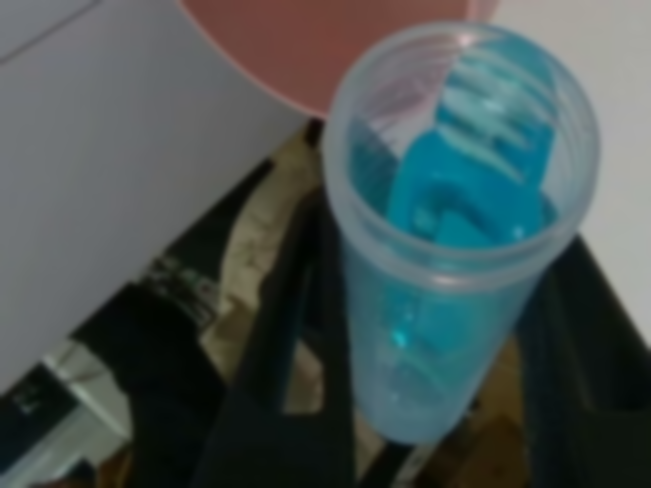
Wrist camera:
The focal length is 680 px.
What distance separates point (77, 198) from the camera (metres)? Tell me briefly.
About 0.526 m from the camera.
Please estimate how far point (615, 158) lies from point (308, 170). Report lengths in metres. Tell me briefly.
About 0.690 m apart.
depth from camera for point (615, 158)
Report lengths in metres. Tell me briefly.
Depth: 0.273 m.
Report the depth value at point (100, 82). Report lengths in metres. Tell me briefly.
Estimated at 0.446 m.
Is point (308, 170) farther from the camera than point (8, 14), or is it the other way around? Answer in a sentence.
Point (308, 170) sits farther back.
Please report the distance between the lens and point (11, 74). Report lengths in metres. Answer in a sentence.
I'd say 0.375 m.
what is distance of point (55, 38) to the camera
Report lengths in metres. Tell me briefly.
Close to 0.382 m.
